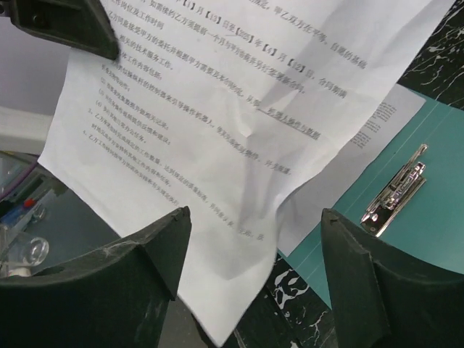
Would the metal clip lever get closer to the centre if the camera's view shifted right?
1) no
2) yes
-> 2) yes
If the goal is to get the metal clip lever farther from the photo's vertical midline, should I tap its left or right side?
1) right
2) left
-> 2) left
